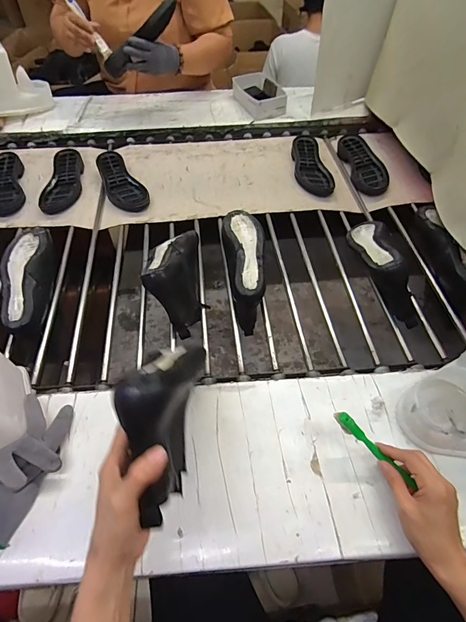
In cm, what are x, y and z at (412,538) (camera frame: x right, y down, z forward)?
(20.0, 25.3, 40.2)

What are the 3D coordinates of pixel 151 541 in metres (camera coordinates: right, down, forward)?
(-0.097, 0.275, 0.432)

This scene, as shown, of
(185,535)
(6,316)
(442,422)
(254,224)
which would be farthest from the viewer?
(254,224)

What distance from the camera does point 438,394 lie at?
50.0 centimetres

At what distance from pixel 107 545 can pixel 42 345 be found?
0.433 meters

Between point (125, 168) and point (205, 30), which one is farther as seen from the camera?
point (205, 30)

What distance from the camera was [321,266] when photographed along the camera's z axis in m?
0.768

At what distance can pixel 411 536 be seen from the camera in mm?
403

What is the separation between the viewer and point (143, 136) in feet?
3.523

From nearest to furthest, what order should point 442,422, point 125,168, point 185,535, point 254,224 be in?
point 185,535
point 442,422
point 254,224
point 125,168

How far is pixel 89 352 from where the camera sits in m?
0.642

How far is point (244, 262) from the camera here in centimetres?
69.1

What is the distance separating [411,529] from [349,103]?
118.6 centimetres

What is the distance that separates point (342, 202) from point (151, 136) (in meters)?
0.594

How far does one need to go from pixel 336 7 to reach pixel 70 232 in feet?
2.812

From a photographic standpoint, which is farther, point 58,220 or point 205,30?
point 205,30

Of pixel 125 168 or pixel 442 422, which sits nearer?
pixel 442 422

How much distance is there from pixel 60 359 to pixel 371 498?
525 millimetres

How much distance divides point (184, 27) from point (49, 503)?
4.201 feet

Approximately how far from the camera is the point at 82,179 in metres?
0.951

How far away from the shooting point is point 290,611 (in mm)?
996

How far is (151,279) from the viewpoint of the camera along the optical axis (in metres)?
0.612

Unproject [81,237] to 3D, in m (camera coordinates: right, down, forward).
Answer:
(-0.345, -0.169, 0.825)
